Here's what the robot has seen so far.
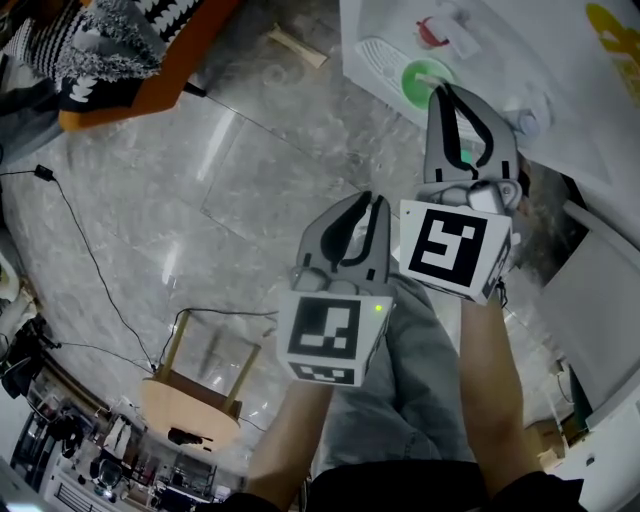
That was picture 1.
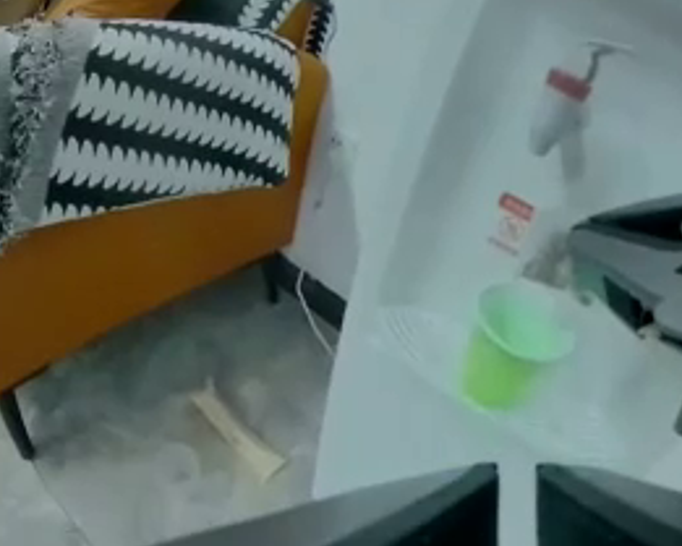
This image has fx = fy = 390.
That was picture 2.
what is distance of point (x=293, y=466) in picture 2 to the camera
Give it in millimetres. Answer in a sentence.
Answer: From the lens, point (x=293, y=466) in picture 2 is about 678 millimetres away.
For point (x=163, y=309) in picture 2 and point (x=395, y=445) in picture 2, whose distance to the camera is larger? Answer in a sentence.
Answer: Of point (x=163, y=309) in picture 2 and point (x=395, y=445) in picture 2, the camera is farther from point (x=163, y=309) in picture 2.
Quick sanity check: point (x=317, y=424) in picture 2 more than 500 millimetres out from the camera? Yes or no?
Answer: yes
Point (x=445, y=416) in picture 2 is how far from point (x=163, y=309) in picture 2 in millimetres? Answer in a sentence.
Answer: Point (x=163, y=309) in picture 2 and point (x=445, y=416) in picture 2 sit about 683 millimetres from each other.
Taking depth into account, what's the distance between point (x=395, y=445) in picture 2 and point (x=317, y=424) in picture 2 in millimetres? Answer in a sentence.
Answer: The estimated distance from point (x=317, y=424) in picture 2 to point (x=395, y=445) in picture 2 is 351 millimetres.
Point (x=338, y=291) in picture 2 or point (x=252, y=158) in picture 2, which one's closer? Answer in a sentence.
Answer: Between point (x=252, y=158) in picture 2 and point (x=338, y=291) in picture 2, the one more in the foreground is point (x=252, y=158) in picture 2.
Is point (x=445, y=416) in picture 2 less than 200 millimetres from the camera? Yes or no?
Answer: no
